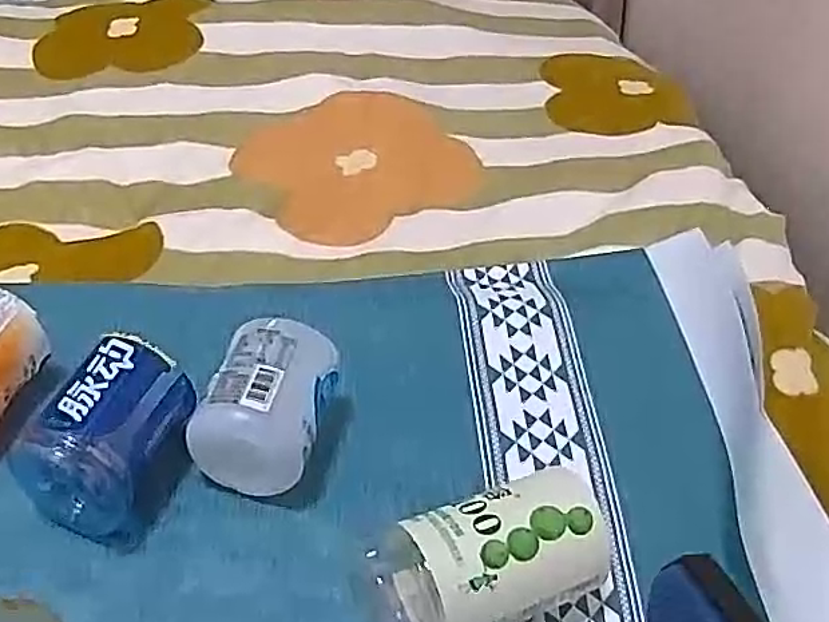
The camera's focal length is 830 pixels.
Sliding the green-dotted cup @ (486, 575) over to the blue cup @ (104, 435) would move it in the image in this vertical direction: up.
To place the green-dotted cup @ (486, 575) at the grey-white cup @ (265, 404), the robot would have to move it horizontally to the left in the image.
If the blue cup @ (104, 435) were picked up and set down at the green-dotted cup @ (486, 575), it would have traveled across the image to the right.
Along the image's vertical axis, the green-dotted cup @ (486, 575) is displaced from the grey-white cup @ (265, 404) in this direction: down.
